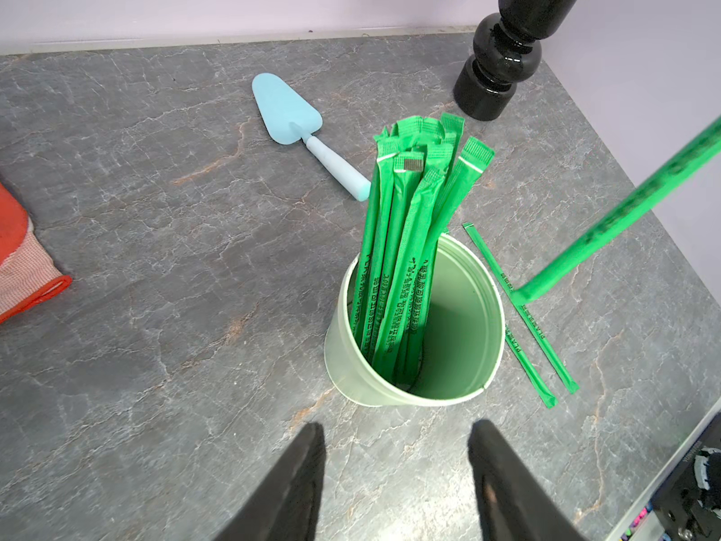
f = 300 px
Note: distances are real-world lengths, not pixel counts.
Prompt: Pixel (582, 460) to pixel (626, 121), how far?
Response: 0.538 metres.

Prompt: Tell me the distance from the viewpoint to pixel (582, 426).
Response: 0.332 metres.

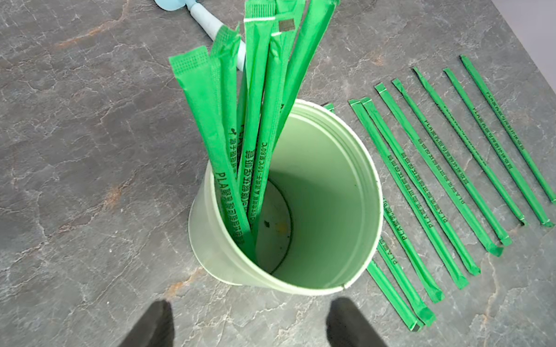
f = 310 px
Prompt: Pixel (434, 284) to pixel (125, 312), how far?
Response: 0.318 metres.

Prompt: Tell me the distance from the viewpoint to pixel (378, 291).
Response: 0.354 metres.

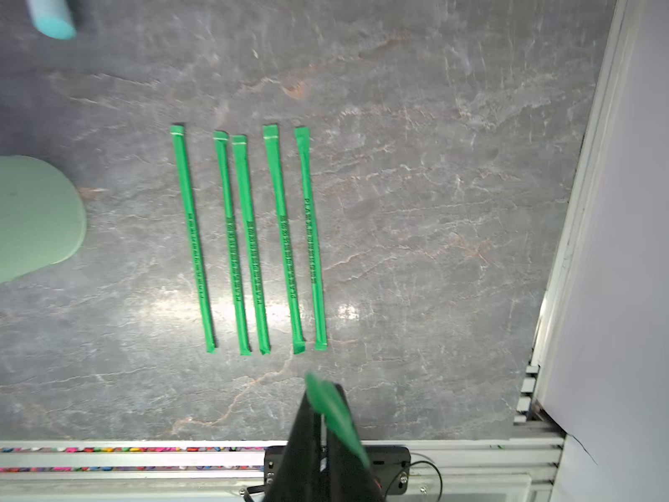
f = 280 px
Prompt: Pixel (551, 273) to pixel (330, 316), how far?
Response: 0.269 metres.

Prompt: Tell me the distance from the viewpoint to pixel (551, 273).
Response: 0.353 metres.

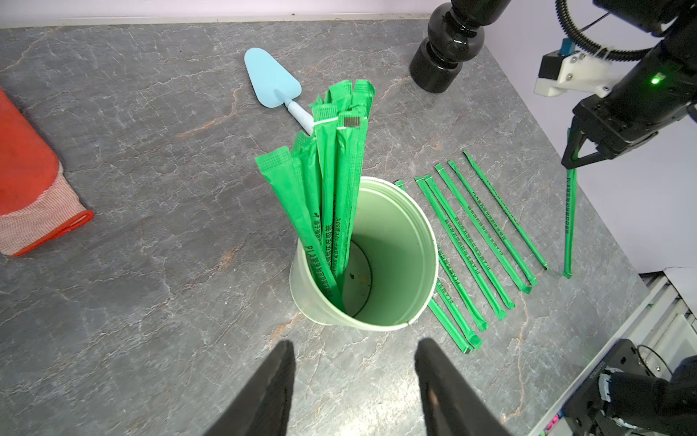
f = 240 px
Prompt: Pixel (483, 392) to pixel (169, 149), how far?
Response: 0.502 metres.

Prompt: Tell me the distance from the viewpoint to pixel (223, 179).
Response: 0.319 metres.

